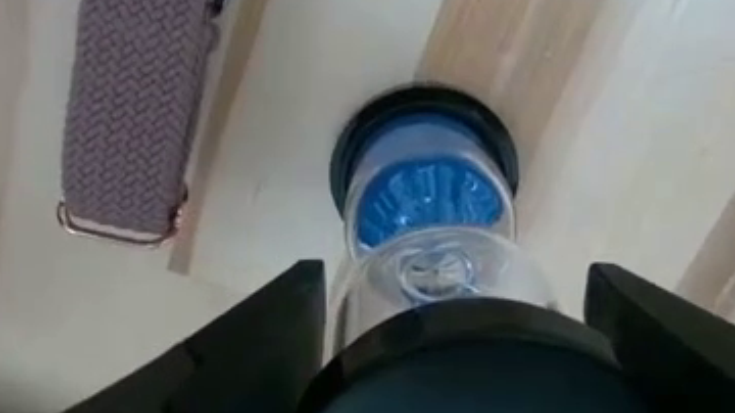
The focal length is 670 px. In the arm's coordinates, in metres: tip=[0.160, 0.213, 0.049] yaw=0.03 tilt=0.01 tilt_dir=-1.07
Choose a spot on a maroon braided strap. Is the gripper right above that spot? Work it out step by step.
Maroon braided strap: at (145, 31)
Spot straight below the gripper: (458, 290)
Error right in the picture ≈ -0.060 m
Error up in the picture ≈ 0.036 m
Picture right, in the arm's axes = (cos(yaw), sin(yaw)) = (cos(0.03), sin(0.03)) = (1.000, 0.030)
Picture up, in the arm's axes = (-sin(yaw), cos(yaw)) = (-0.030, 1.000)
Move = error right × picture right + error up × picture up = -0.060 × (1.000, 0.030) + 0.036 × (-0.030, 1.000) = (-0.061, 0.034) m
Target = tip + move = (0.160, 0.213) + (-0.061, 0.034) = (0.099, 0.247) m
Length of the move = √((-0.061)² + 0.034²) = 0.070 m
Lined up (within 0.02 m)? 0.070 ≥ 0.02, so no
